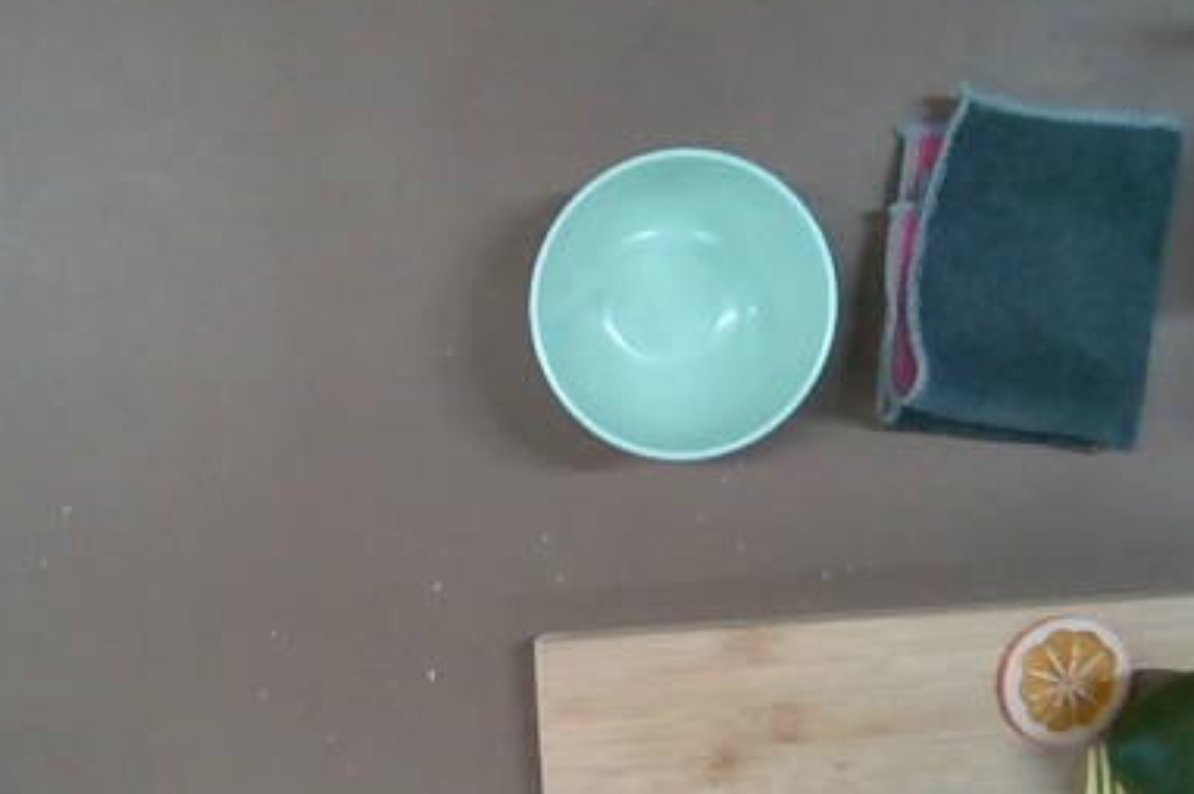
Estimate the width of the orange slice: is it below 3.1 centimeters? (Y/N) N
Tell me which way the orange slice should move sideways to be centred in the frame. left
